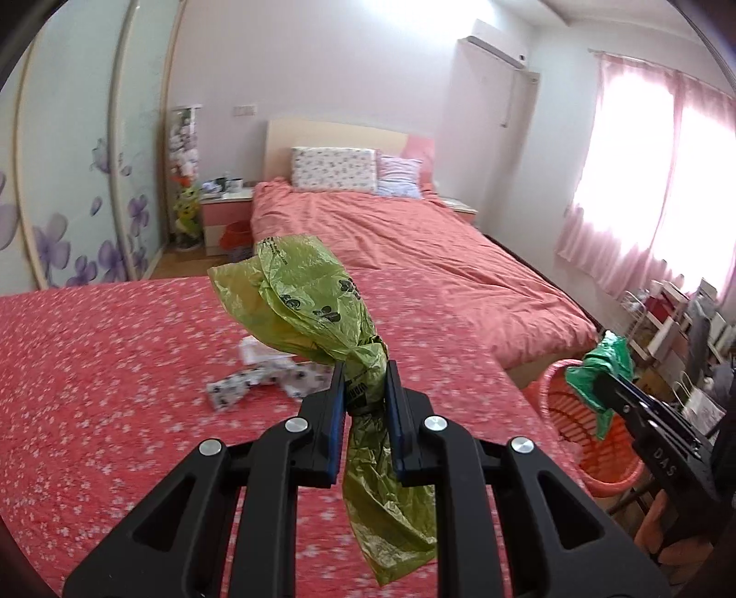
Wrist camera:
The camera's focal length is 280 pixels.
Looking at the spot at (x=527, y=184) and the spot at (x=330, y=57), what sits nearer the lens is the spot at (x=330, y=57).
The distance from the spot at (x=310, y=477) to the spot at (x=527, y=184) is 3.35 meters.
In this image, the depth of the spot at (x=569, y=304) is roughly 1.16 meters.
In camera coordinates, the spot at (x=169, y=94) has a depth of 1.35 meters.
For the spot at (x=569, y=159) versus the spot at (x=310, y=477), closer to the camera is the spot at (x=310, y=477).
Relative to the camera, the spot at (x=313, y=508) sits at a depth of 0.19 meters.
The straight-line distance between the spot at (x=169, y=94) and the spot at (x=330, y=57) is 1.33 meters.
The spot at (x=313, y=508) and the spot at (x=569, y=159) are 3.16 meters apart.
